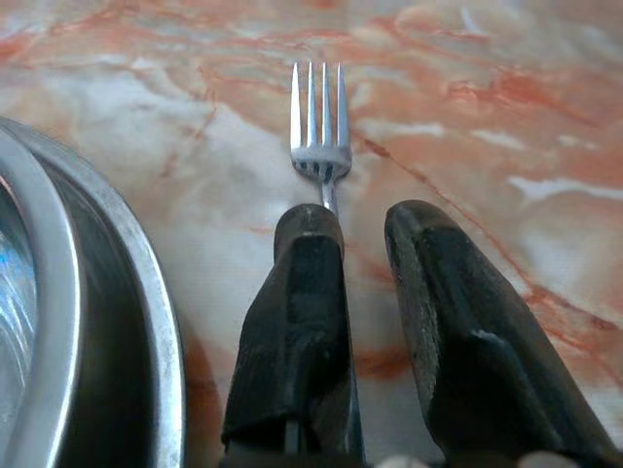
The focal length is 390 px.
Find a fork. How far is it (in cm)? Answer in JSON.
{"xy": [325, 161], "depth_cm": 14.3}
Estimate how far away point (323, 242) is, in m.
0.080
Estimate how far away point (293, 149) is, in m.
0.146
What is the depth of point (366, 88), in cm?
17.9
